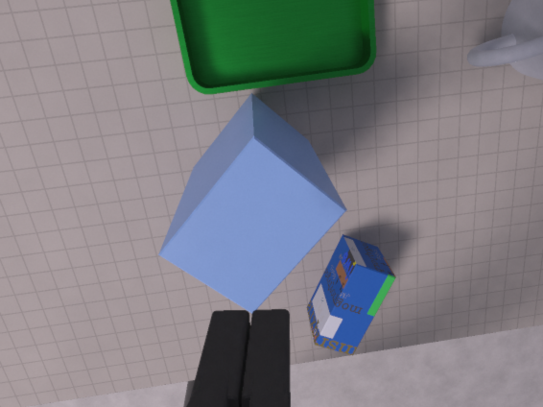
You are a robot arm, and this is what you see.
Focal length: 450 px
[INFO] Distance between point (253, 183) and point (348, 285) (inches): 6.3
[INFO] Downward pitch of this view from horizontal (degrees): 70
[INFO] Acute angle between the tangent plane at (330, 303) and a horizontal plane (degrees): 89
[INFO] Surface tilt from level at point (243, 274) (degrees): 0
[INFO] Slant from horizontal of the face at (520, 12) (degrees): 87
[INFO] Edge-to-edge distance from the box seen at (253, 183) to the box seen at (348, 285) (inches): 2.9
